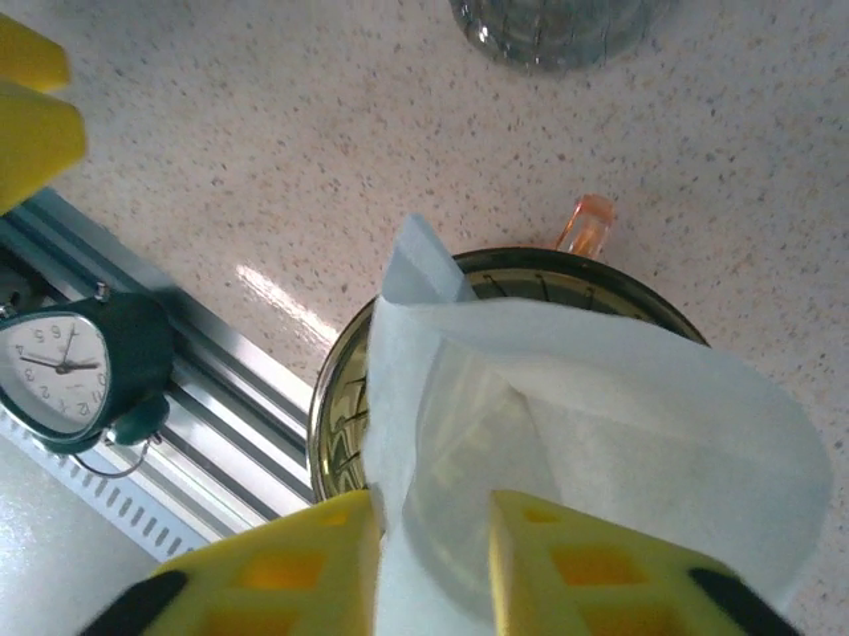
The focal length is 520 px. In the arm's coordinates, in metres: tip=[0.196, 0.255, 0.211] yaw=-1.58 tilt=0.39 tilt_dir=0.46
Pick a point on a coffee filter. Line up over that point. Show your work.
Coffee filter: pixel (597, 424)
Going straight down, the gripper lands at: (497, 345)
Error right in the picture ≈ 0.032 m
Error up in the picture ≈ 0.008 m (measured in the arm's xy plane; from this camera angle, the point appears below the landing spot)
Picture right, in the arm's axes = (cos(yaw), sin(yaw)) = (cos(-1.58), sin(-1.58)) = (-0.009, -1.000)
Picture up, in the arm's axes = (-sin(yaw), cos(yaw)) = (1.000, -0.009)
Move = error right × picture right + error up × picture up = 0.032 × (-0.009, -1.000) + 0.008 × (1.000, -0.009) = (0.008, -0.032) m
Goal = tip + move = (0.196, 0.255) + (0.008, -0.032) = (0.204, 0.223) m
Distance to move = √(0.008² + (-0.032)²) = 0.033 m
Lined up already (within 0.02 m)? 0.033 ≥ 0.02, so no
